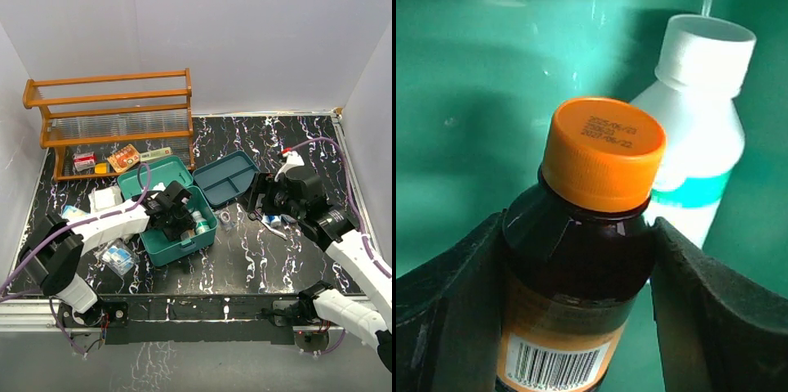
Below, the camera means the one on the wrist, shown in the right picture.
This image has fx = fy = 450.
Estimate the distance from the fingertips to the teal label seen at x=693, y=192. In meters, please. ~0.042 metres
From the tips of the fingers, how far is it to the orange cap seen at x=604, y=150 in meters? ~0.057 metres
